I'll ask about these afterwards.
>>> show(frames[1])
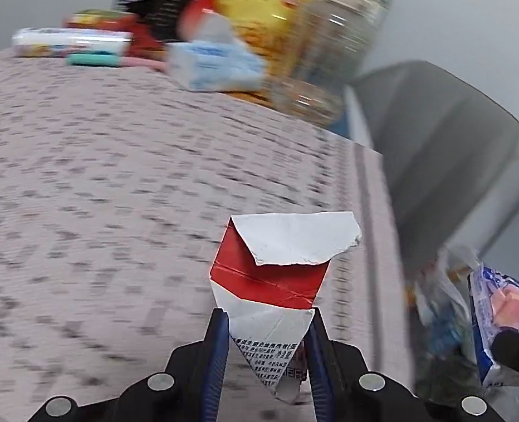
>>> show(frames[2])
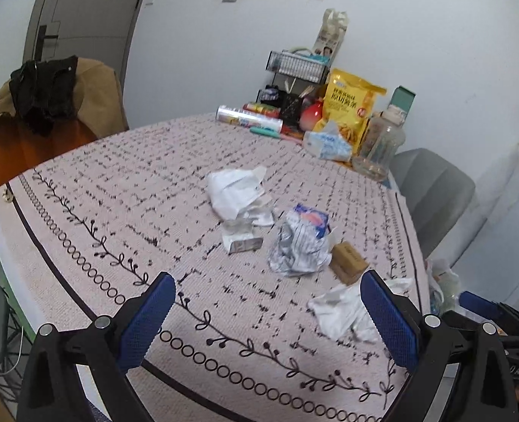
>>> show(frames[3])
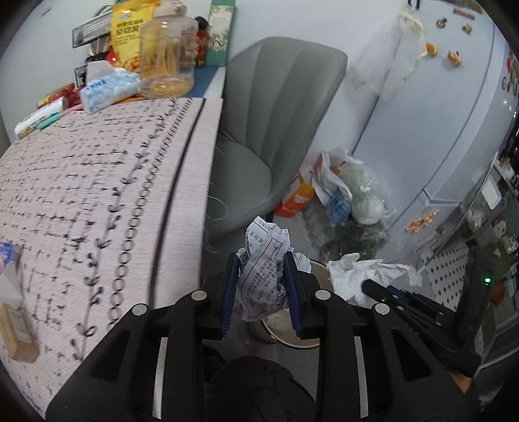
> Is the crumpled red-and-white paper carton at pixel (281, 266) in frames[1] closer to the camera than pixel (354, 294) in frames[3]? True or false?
true
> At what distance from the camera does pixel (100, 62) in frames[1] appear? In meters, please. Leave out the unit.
0.449
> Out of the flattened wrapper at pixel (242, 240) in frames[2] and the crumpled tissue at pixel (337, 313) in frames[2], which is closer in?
crumpled tissue
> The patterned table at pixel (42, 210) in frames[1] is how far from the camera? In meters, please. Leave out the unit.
0.220
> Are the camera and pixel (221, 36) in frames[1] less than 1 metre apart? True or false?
true
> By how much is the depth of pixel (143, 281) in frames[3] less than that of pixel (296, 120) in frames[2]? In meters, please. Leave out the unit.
0.776
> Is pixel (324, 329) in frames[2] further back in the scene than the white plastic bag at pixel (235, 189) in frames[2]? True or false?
false
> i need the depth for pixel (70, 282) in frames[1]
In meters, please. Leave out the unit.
0.187
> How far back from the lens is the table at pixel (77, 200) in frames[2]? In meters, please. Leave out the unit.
0.244
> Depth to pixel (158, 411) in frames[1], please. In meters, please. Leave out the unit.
0.067
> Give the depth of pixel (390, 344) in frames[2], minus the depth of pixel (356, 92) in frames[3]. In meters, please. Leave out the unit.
-0.693
